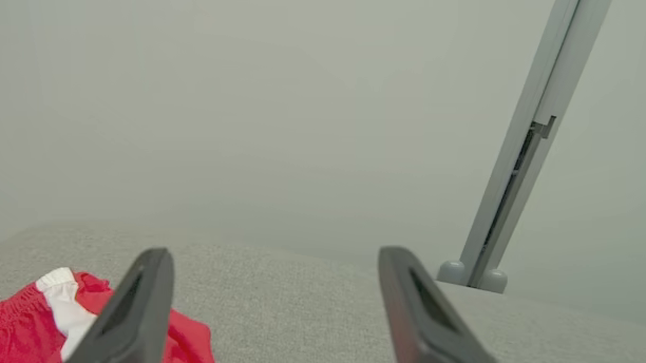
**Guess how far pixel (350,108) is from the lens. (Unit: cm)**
~81.4 cm

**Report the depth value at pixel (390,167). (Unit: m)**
~0.843 m

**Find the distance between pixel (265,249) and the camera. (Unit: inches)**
~21.2 in

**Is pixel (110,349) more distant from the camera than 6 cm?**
yes

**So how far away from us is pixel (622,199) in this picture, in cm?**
~84.0 cm

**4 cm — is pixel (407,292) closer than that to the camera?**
no

